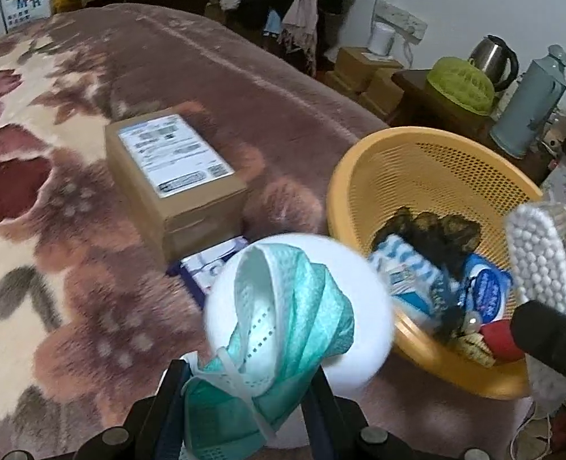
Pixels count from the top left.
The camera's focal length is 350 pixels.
The spot at column 219, row 285 sits 6.9 inches from the camera.
The spot at column 303, row 1 sits 49.9 inches from the camera.
The spot at column 152, row 345 sits 10.7 inches from the camera.
The spot at column 35, row 240 sits 12.4 inches from the camera.
The spot at column 88, row 103 sits 18.6 inches from the camera.
The spot at column 77, row 398 sits 9.1 inches from the camera.
Straight-line distance, the spot at column 303, row 1 to the spot at column 219, row 285: 58.9 inches.
